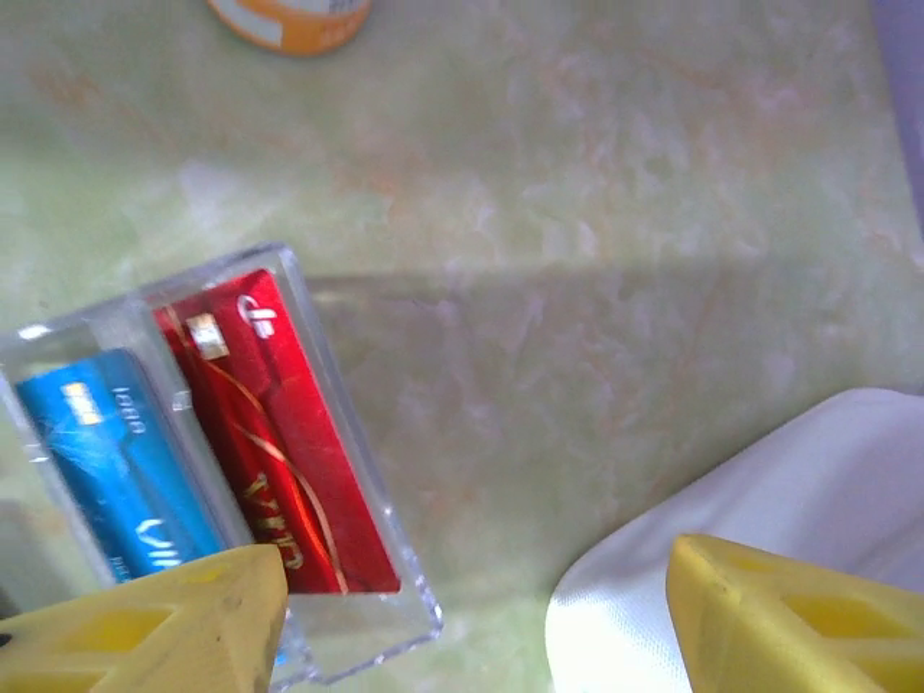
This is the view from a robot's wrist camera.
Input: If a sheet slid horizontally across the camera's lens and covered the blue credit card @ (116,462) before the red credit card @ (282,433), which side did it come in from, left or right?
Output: left
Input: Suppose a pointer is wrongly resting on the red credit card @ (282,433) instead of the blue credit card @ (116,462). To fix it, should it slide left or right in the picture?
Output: left
